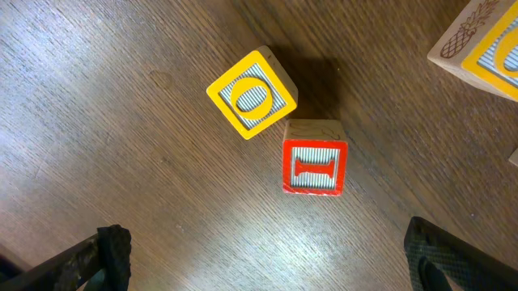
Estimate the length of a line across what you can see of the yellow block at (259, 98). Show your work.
True size ~ 3.0 cm
Endpoints: (234, 65), (275, 120)
Apparent size = sqrt((275 - 234)**2 + (120 - 65)**2) = 69 px
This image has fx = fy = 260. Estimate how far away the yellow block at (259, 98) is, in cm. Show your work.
Depth = focal length * true size / apparent size = 260 * 3.0 / 69 = 11.3 cm
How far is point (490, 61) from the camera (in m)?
0.095
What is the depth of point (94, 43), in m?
0.150
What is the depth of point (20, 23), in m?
0.152
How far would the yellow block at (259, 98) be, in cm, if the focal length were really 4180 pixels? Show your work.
Depth = focal length * true size / apparent size = 4180 * 3.0 / 69 = 181.7 cm
